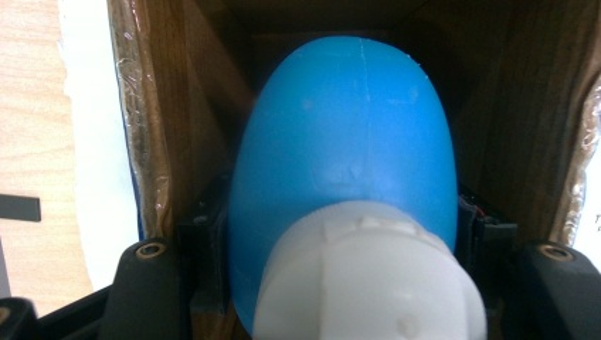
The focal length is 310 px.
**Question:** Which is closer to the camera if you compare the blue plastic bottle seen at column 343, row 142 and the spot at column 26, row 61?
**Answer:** The blue plastic bottle seen at column 343, row 142

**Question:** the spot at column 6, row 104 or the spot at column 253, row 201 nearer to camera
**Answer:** The spot at column 253, row 201

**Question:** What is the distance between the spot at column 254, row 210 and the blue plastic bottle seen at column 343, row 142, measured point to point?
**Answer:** 2.6 centimeters

